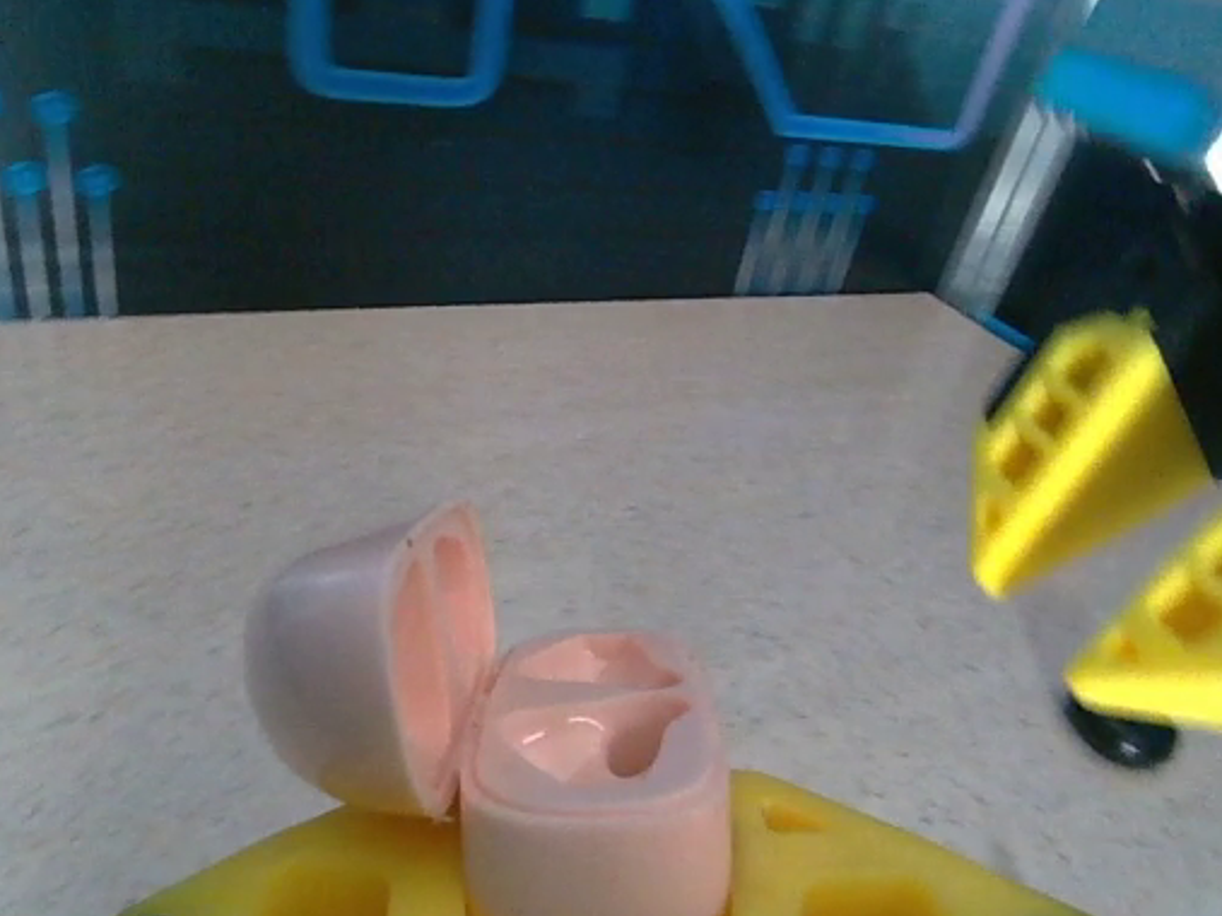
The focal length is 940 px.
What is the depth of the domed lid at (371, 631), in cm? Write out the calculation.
Actual size ≈ 2.0 cm
Endpoints: (371, 536), (371, 806)
Size in the image = 806 - 536 = 270 px
Depth = focal length * actual size / size in the image = 940 * 2.0 / 270 = 7.0 cm
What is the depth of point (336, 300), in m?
0.65
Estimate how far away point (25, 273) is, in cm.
54.7
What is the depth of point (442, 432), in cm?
54.9
